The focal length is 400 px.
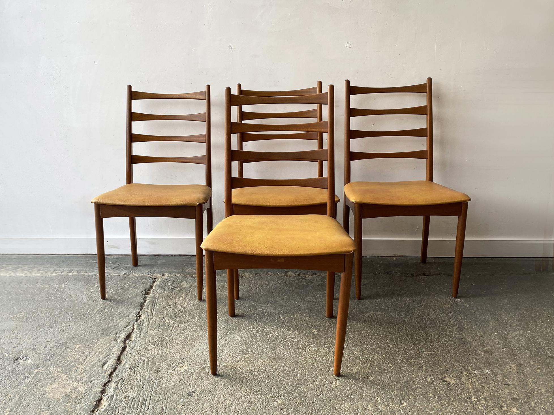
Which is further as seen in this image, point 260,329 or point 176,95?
point 176,95

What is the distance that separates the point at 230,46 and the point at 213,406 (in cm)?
184

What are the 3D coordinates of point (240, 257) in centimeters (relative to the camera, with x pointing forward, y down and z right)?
(123, 15, -11)

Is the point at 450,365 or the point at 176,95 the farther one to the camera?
the point at 176,95

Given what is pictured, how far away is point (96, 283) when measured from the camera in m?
2.03

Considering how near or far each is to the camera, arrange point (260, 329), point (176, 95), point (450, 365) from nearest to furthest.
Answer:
point (450, 365) < point (260, 329) < point (176, 95)

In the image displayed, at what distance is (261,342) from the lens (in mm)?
1479

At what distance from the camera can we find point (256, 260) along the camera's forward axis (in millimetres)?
1220

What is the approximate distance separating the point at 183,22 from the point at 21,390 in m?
1.90

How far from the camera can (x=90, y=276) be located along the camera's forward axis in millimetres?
2125

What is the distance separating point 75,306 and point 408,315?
1436mm

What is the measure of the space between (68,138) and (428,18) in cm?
215

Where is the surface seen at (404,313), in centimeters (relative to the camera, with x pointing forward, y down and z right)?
(170, 45, 54)

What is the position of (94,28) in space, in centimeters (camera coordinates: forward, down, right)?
(225, -100, -102)

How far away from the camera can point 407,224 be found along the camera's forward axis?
242 cm

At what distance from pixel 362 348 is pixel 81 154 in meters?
1.93

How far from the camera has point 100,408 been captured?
1139 mm

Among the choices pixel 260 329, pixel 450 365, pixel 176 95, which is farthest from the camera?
pixel 176 95

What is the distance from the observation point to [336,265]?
47.9 inches

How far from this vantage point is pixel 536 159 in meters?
2.32

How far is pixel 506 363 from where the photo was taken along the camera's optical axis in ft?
4.38

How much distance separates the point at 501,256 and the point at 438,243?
38 cm

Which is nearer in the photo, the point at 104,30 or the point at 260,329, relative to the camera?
the point at 260,329
